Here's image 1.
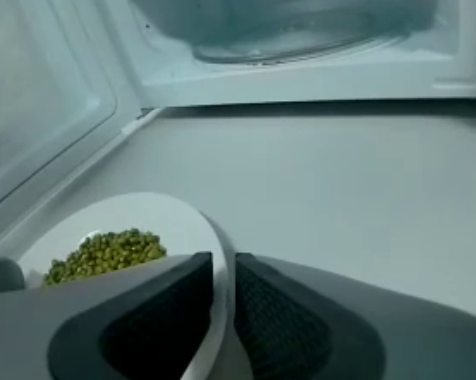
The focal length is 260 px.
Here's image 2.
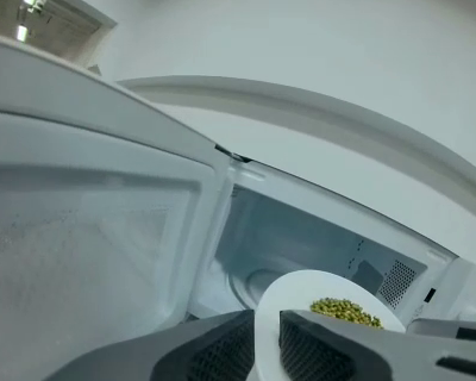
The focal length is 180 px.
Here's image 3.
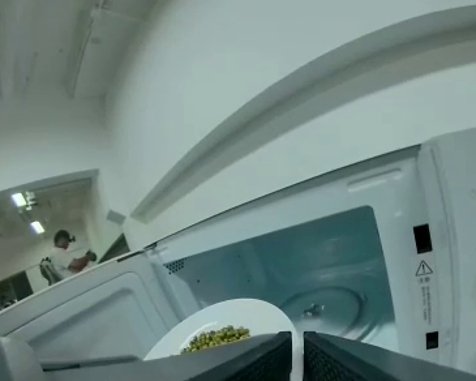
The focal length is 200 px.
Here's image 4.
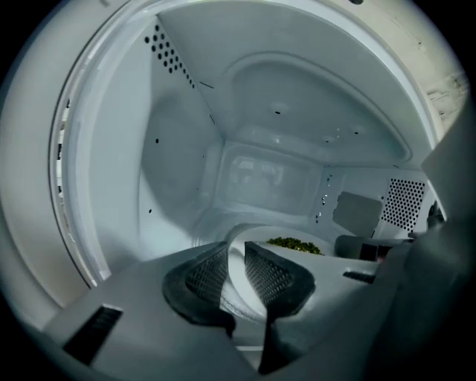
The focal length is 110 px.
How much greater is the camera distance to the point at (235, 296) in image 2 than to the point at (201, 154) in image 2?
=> about 0.109 meters
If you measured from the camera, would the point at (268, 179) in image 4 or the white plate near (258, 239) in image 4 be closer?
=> the white plate near (258, 239) in image 4
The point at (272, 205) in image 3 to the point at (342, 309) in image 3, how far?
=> about 0.239 meters
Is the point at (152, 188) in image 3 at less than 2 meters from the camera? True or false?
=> true
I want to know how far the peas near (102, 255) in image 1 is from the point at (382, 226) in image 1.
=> about 0.163 meters
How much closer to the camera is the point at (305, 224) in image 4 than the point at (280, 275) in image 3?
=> 0.182 meters
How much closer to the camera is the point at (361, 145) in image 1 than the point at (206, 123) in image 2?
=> 1.029 meters
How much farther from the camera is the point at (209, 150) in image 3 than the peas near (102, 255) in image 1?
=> 1.152 meters
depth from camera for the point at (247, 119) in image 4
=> about 0.159 meters
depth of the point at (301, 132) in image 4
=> about 0.164 meters
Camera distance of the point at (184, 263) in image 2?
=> about 0.188 meters
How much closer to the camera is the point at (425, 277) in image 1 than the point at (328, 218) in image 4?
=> 0.109 meters
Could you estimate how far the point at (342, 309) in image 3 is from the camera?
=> about 0.249 meters
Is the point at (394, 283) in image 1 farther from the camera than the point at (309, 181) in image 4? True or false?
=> false
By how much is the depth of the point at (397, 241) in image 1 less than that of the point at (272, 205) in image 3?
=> 0.040 meters
